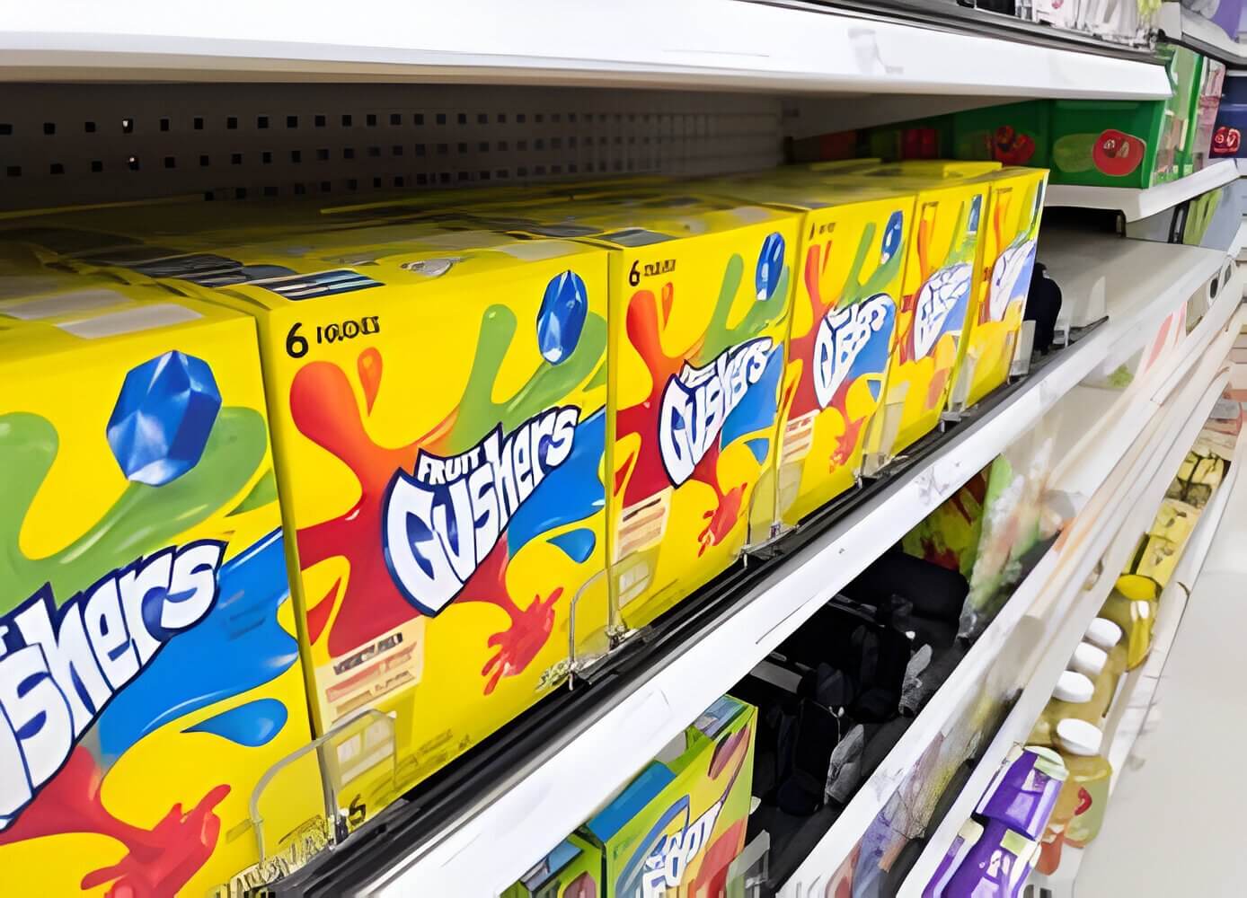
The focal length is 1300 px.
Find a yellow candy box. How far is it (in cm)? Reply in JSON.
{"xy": [428, 462], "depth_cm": 46.7}
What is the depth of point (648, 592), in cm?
55.2
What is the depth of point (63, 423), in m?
0.403
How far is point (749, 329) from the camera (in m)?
0.563
